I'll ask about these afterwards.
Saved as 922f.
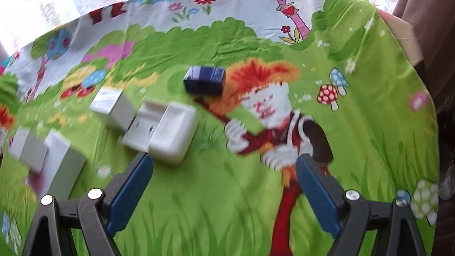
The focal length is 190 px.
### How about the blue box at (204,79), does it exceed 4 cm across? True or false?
true

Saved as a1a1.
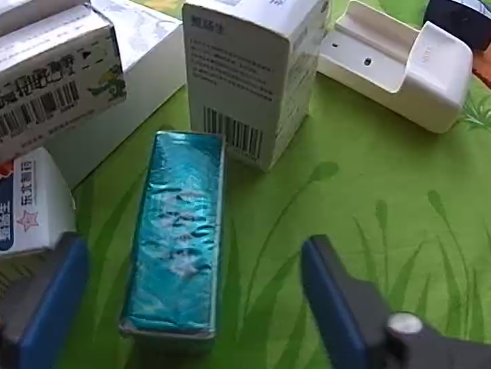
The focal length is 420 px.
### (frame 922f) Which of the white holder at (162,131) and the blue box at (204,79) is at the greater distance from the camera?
blue box

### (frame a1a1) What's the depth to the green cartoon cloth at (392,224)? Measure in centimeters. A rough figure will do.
15

